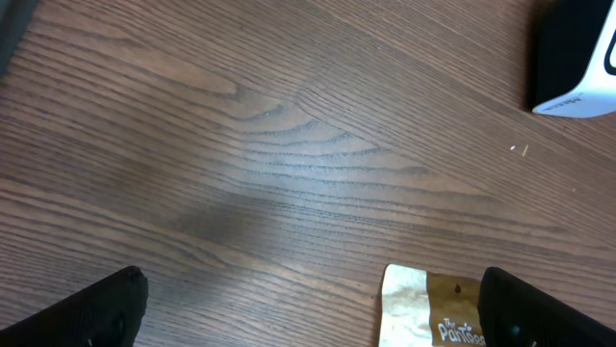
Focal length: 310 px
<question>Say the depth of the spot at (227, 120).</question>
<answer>About 250 mm</answer>
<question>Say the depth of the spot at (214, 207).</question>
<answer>About 246 mm</answer>
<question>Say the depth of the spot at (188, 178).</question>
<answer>About 242 mm</answer>
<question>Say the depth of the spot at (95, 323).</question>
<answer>About 72 mm</answer>
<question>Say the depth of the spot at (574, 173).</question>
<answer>About 349 mm</answer>
